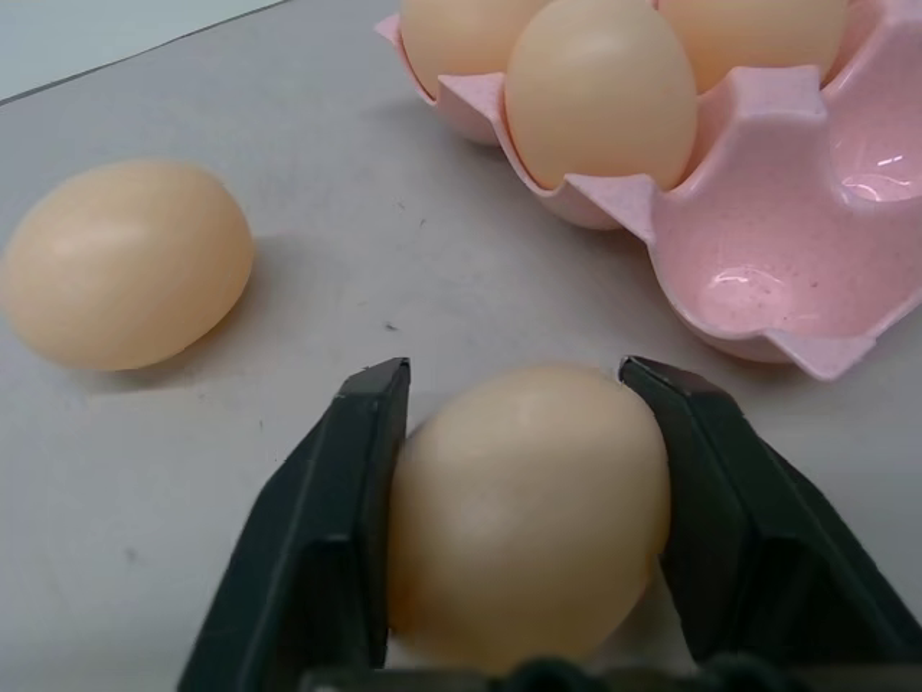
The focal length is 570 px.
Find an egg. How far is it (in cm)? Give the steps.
Location: (130, 260)
Opposite edges: (79, 174), (169, 355)
Size in the image = √((169 − 79)² + (355 − 174)²) = 202 px
True size ≈ 3.8 cm
Depth = focal length × true size ÷ size in the image = 570 × 3.8 ÷ 202 = 10.7 cm
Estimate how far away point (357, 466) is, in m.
0.070
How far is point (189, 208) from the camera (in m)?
0.110
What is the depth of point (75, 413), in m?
0.115
